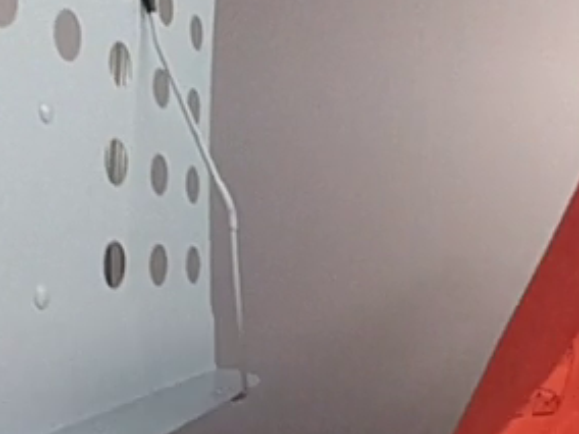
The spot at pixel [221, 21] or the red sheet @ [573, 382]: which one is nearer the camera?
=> the red sheet @ [573, 382]
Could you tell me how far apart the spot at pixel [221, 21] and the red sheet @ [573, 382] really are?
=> 75.0 centimetres
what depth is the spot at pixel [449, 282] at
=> 75.2 centimetres
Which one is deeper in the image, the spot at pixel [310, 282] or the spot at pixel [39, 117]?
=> the spot at pixel [310, 282]
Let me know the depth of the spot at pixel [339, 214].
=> 81.6 centimetres
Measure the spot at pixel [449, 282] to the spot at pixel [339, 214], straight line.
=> 15.5 centimetres
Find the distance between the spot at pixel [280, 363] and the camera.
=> 85.7 centimetres
